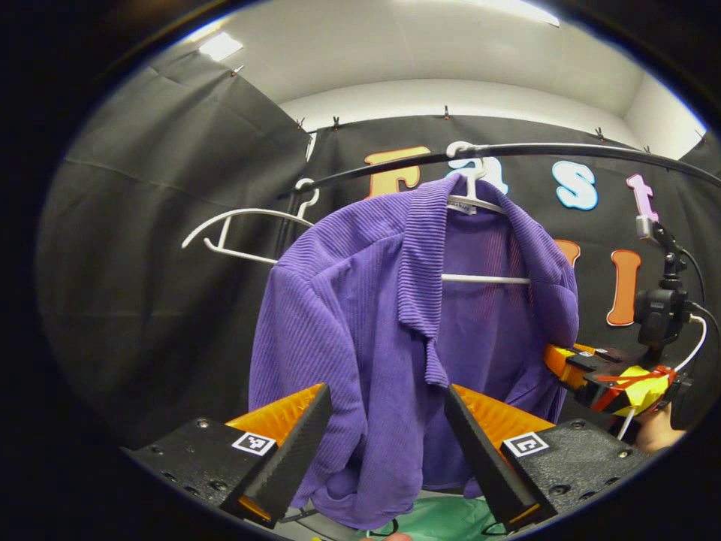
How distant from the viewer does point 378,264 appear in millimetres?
199

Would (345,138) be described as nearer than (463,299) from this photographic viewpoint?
No

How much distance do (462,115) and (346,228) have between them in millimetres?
1015

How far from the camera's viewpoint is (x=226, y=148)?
0.628 meters

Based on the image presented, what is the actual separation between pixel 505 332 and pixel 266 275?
0.809 meters

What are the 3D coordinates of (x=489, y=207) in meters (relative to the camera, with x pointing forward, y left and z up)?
(0.228, -0.139, 0.081)

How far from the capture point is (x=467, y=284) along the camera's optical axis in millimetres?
230

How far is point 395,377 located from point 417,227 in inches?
5.49

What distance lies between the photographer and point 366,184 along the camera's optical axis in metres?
0.872

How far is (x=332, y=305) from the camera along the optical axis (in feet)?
0.568

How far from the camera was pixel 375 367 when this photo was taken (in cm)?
17.5

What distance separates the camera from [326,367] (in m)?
0.151

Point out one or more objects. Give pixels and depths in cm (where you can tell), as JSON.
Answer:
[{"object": "white hanger", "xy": [472, 199]}, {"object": "purple ribbed jacket", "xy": [364, 315], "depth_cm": 19.3}, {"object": "laundry hamper", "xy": [446, 522]}, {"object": "dark rail", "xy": [551, 150], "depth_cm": 18.0}]

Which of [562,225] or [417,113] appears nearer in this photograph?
[562,225]

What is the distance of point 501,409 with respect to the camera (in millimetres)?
86

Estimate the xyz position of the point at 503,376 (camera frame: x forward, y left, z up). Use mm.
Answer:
(221, -165, -144)

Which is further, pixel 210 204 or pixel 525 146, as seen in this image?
pixel 210 204

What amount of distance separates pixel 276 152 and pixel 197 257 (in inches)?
23.48
